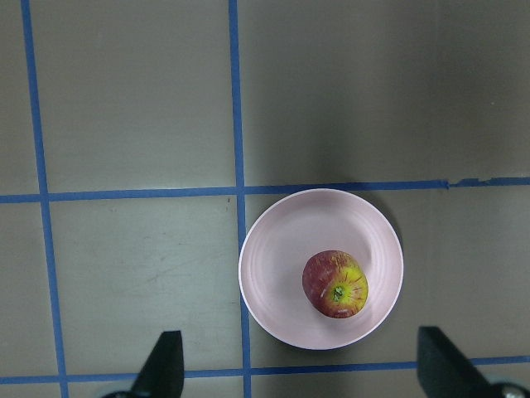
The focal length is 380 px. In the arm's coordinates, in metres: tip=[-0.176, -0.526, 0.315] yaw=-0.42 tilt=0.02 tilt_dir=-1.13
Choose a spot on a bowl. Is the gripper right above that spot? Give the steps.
Bowl: pixel (311, 221)
Spot straight below the gripper: (273, 218)
Offset right in the picture: about 0.047 m
Offset up in the picture: about -0.007 m
Picture right, in the arm's axes = (cos(yaw), sin(yaw)) = (cos(-0.42), sin(-0.42)) = (0.913, -0.408)
Picture up, in the arm's axes = (-sin(yaw), cos(yaw)) = (0.408, 0.913)
Move = offset right * picture right + offset up * picture up = 0.047 * (0.913, -0.408) + (-0.007) * (0.408, 0.913) = (0.040, -0.026) m
Target = tip + move = (-0.176, -0.526) + (0.040, -0.026) = (-0.136, -0.552) m
Distance to move = sqrt(0.040^2 + (-0.026)^2) = 0.048 m
Lined up (within 0.02 m)? 0.048 >= 0.02, so no
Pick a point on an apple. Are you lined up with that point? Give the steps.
Apple: pixel (334, 278)
Spot straight below the gripper: (273, 218)
Offset right in the picture: about 0.063 m
Offset up in the picture: about -0.057 m
Picture right, in the arm's axes = (cos(yaw), sin(yaw)) = (cos(-0.42), sin(-0.42)) = (0.913, -0.408)
Picture up, in the arm's axes = (-sin(yaw), cos(yaw)) = (0.408, 0.913)
Move = offset right * picture right + offset up * picture up = 0.063 * (0.913, -0.408) + (-0.057) * (0.408, 0.913) = (0.034, -0.078) m
Target = tip + move = (-0.176, -0.526) + (0.034, -0.078) = (-0.142, -0.604) m
Distance to move = sqrt(0.034^2 + (-0.078)^2) = 0.085 m
Lined up (within 0.02 m)? 0.085 >= 0.02, so no
